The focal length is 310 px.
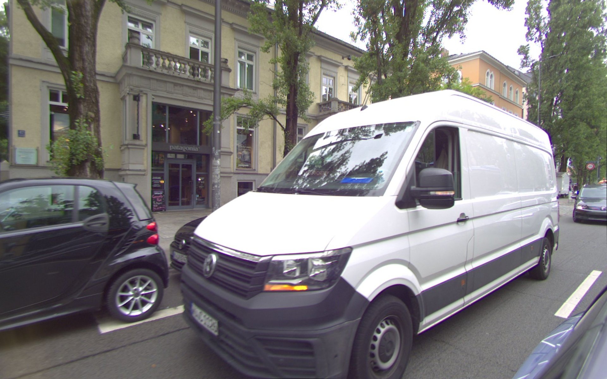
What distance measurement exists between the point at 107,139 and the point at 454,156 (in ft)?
46.9

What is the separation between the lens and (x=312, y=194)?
2.56 m

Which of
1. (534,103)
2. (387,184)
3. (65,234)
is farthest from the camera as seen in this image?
(534,103)

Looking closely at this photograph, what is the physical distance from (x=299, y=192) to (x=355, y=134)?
3.42ft

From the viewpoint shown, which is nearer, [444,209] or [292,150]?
[444,209]

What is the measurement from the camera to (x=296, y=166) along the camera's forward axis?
397cm

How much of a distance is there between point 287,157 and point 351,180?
1.32m

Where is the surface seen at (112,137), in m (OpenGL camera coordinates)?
(-8.10, 2.03, -13.59)

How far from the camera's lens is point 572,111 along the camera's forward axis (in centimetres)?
3173

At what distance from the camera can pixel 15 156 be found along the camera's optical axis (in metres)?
11.6

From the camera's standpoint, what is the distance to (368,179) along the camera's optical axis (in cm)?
249

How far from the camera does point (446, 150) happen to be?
3.46 metres

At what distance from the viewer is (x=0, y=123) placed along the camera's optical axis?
15012mm

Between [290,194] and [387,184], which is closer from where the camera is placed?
[387,184]

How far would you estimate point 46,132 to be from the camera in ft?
40.0

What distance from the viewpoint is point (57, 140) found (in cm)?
716

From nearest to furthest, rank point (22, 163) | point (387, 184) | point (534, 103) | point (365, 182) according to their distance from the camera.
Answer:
1. point (387, 184)
2. point (365, 182)
3. point (22, 163)
4. point (534, 103)

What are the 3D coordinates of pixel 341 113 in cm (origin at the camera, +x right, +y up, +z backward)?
(52, 86, -387)

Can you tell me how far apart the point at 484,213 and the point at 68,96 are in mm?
8823

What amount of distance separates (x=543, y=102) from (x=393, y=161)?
40.8 meters

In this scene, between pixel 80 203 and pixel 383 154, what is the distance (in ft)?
9.89

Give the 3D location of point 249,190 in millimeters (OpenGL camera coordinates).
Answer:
(-559, -56, -3542)

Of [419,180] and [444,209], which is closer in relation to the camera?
[419,180]
